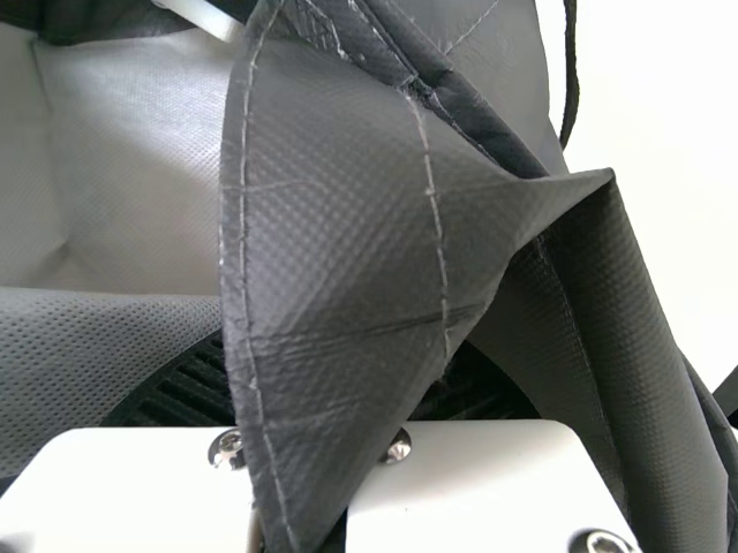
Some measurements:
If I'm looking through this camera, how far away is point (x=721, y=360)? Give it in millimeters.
It's about 299 mm away.
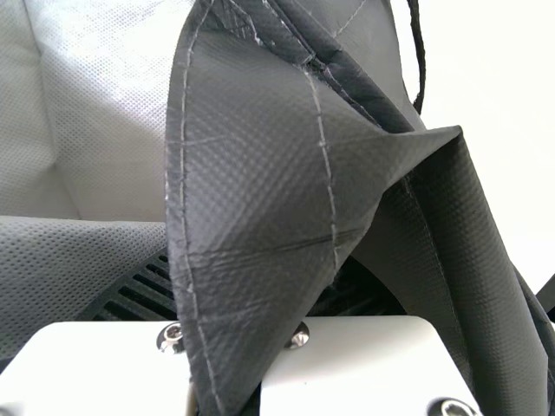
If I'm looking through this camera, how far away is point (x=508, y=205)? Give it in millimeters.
It's about 288 mm away.
